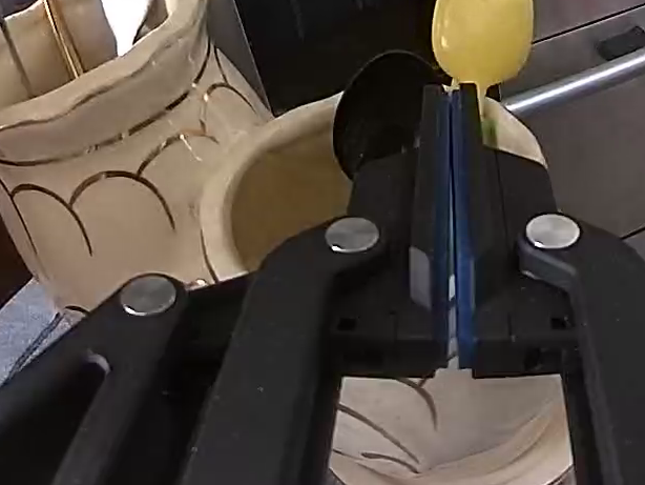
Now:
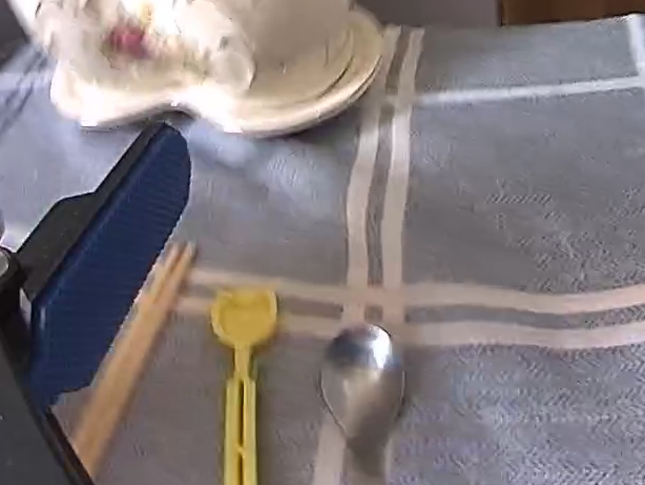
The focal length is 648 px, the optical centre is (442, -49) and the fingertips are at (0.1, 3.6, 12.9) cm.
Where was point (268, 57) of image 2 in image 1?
[438, 462]
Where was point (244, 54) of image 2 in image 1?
[408, 466]
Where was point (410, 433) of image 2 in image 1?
out of view
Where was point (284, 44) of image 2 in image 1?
[462, 452]
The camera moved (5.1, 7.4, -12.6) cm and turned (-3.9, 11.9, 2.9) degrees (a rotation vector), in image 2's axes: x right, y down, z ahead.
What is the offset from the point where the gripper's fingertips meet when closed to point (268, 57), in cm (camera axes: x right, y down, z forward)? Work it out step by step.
Match in image 1: (438, 462)
Lens distortion: too large to triangulate
Depth by eye ≈ 25.4 cm
Right of the camera ≈ -7.1 cm
Down from the camera ≈ 4.3 cm
From the fingertips = (right, down, depth) - fingertips = (-7.1, 4.3, 25.4) - (0.1, 3.6, 12.9) = (-7.2, 0.7, 12.5) cm
Is that point where the fingertips would close? no
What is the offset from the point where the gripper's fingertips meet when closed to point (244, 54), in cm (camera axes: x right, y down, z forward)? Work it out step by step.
Match in image 1: (408, 466)
Lens distortion: too large to triangulate
Depth by eye ≈ 24.9 cm
Right of the camera ≈ -7.9 cm
Down from the camera ≈ 4.1 cm
From the fingertips = (right, down, depth) - fingertips = (-7.9, 4.1, 24.9) - (0.1, 3.6, 12.9) = (-8.0, 0.5, 12.0) cm
Is that point where the fingertips would close? no
